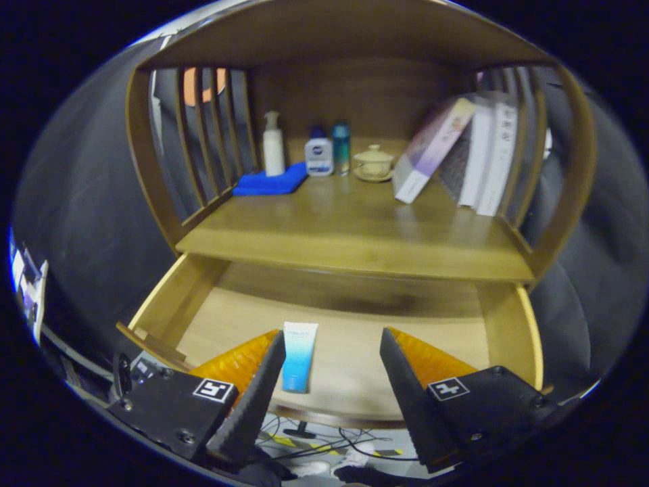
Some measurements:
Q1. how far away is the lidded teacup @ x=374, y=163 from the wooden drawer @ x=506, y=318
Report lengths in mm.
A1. Approx. 387 mm

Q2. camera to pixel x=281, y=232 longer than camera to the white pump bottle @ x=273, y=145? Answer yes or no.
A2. No

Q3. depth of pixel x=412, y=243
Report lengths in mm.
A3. Approx. 262 mm

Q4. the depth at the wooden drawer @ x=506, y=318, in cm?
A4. Approx. 19.4 cm

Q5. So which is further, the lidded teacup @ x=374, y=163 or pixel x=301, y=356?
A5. The lidded teacup @ x=374, y=163

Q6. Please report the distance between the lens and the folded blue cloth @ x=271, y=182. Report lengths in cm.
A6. Approx. 41.9 cm

